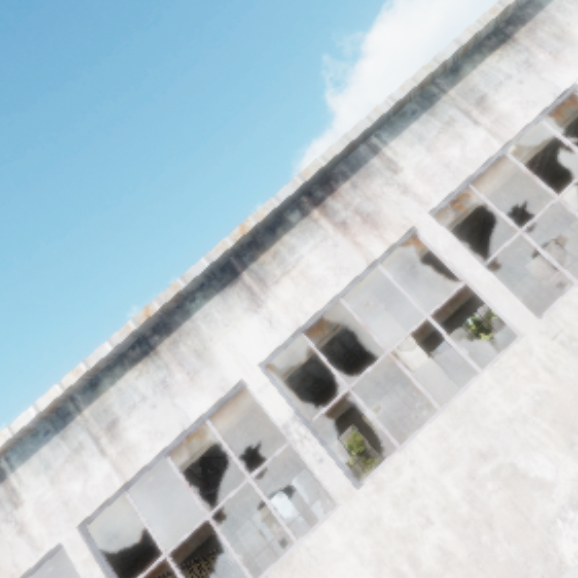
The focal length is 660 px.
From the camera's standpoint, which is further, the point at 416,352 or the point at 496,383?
the point at 416,352

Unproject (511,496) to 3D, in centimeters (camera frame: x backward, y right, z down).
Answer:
(-1057, 343, 313)

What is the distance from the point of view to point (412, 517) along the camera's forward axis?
10.8 meters

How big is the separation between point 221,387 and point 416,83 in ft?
21.7

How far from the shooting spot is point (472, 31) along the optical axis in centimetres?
1197

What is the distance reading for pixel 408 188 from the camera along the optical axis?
39.3 ft

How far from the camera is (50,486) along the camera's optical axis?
12087 millimetres

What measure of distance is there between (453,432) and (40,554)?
7.28 m

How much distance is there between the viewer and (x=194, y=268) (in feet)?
39.4

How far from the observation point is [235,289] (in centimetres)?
1222

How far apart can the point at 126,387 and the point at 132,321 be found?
1.21 meters

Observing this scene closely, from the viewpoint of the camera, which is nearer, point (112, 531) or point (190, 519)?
point (112, 531)

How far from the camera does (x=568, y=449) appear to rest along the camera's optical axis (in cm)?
1055

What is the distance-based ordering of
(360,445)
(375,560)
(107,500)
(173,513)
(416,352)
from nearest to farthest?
(375,560) → (107,500) → (416,352) → (173,513) → (360,445)

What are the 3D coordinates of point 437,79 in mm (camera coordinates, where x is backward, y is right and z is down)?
(-12365, 2878, -4118)

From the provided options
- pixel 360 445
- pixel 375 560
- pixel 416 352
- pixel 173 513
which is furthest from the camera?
pixel 360 445

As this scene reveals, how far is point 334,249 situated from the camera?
12016mm

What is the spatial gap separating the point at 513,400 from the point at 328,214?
448 centimetres

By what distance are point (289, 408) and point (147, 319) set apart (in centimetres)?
298

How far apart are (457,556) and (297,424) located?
3.15 meters

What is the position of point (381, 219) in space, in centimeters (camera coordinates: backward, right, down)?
(-1196, 170, -134)

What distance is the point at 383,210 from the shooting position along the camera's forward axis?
39.3 feet

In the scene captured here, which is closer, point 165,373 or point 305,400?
point 165,373
